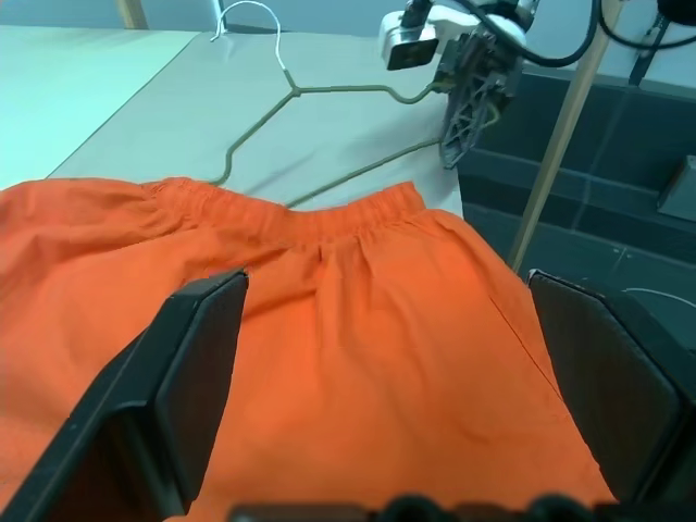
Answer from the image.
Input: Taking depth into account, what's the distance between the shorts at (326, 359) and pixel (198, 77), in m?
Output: Roughly 0.472 metres.
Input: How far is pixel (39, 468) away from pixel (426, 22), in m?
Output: Roughly 0.371 metres.
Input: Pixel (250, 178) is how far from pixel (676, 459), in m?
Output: Roughly 0.371 metres.
